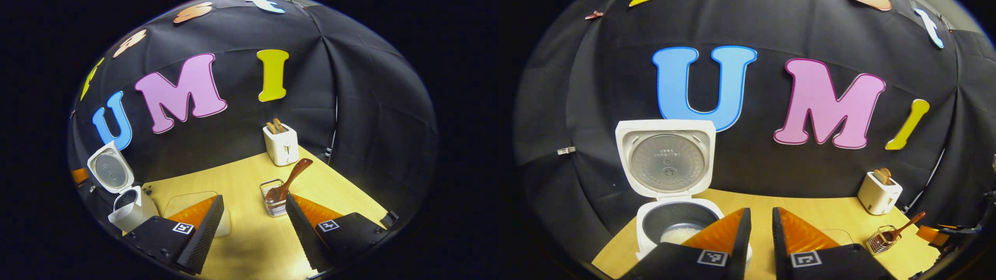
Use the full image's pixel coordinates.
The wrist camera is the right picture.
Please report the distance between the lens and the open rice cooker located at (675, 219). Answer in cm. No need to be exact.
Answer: Around 43 centimeters.
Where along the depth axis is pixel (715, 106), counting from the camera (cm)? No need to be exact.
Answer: 51 centimeters or so.
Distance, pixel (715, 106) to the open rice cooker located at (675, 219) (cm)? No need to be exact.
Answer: Roughly 42 centimeters in a straight line.
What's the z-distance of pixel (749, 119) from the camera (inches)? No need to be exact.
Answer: Maybe 21 inches.
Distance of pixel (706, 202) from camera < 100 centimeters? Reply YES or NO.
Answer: YES.
